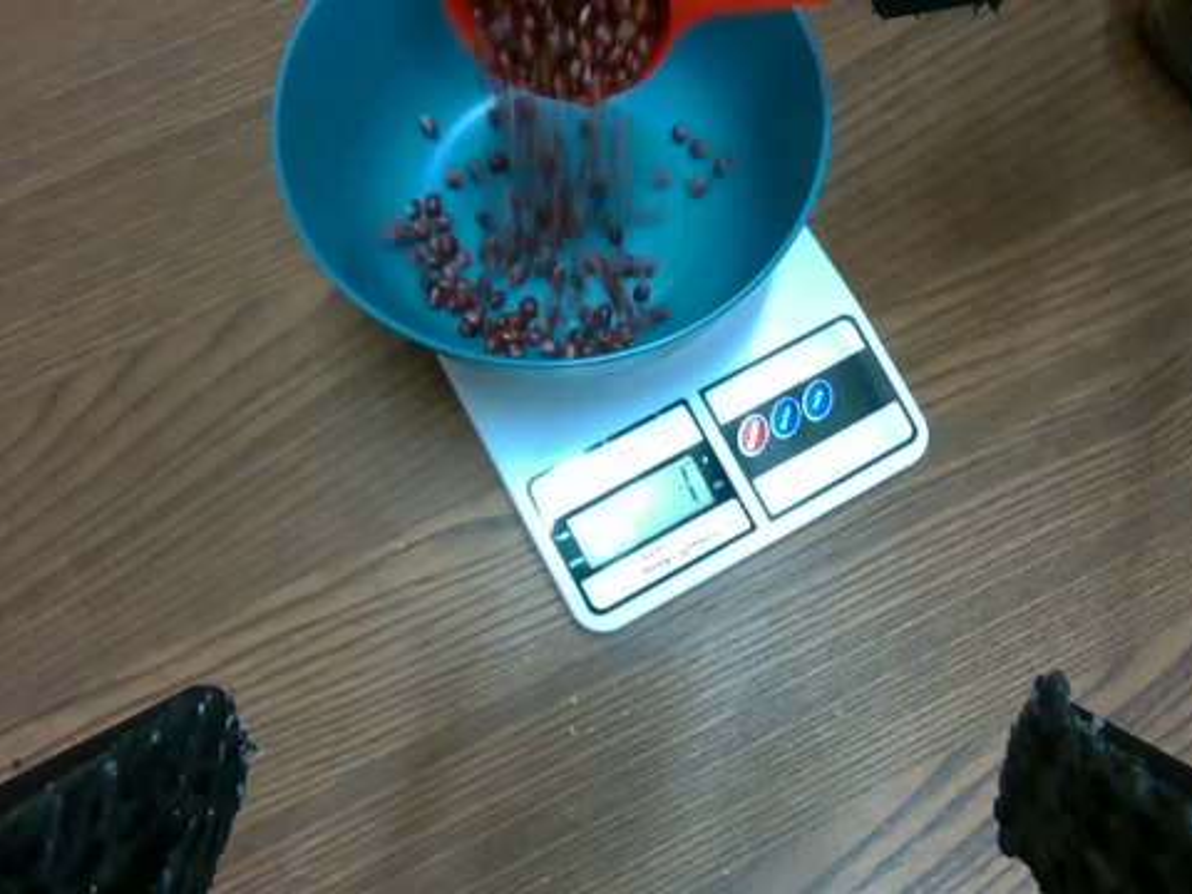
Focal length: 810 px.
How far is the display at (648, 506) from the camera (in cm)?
29.9
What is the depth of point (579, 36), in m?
0.223
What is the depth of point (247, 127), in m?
0.355
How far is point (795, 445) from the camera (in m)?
0.305
